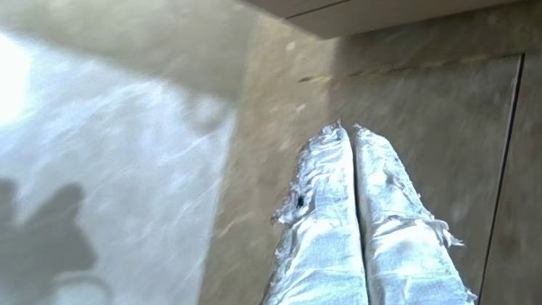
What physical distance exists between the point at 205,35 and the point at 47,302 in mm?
404

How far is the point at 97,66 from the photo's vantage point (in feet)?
1.98

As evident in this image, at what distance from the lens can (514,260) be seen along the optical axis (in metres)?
0.38

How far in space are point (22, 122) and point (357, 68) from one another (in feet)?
1.29

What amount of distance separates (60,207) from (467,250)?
0.46m

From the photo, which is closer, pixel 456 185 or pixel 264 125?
pixel 456 185

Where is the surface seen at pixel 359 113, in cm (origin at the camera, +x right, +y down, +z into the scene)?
(11.0, -4.7, 56.6)

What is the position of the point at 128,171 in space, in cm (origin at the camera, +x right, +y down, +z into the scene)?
(-18.0, 2.5, 62.1)

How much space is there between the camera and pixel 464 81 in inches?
18.29

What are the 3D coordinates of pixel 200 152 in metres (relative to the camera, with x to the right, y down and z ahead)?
(-0.098, 0.001, 0.685)

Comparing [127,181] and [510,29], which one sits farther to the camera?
[127,181]

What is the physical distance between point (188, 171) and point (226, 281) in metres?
0.16

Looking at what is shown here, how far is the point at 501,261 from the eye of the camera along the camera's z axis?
389mm

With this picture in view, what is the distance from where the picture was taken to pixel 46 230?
559 mm

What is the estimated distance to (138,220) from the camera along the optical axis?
626 mm

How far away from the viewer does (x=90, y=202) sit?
59.1 cm

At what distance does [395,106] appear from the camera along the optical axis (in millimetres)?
526

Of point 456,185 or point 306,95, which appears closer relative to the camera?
point 456,185

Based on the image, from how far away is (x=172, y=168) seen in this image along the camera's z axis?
0.66 m

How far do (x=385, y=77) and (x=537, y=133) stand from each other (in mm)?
196

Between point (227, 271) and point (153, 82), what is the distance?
0.28 meters
